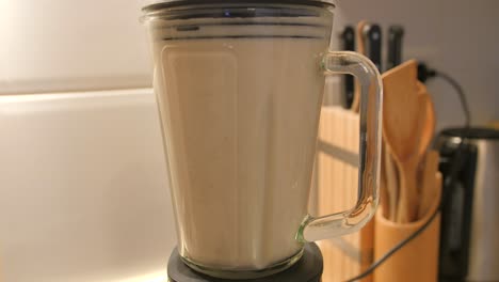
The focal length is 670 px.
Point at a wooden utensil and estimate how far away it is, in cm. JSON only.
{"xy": [403, 132], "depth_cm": 69.5}
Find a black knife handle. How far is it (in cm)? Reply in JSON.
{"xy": [348, 78], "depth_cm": 79.7}
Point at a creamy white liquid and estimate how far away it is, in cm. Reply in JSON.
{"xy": [240, 140], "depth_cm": 52.0}
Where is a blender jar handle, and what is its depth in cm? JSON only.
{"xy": [365, 150], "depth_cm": 55.2}
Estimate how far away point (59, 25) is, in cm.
64.8
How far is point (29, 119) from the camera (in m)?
0.66
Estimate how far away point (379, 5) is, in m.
0.86
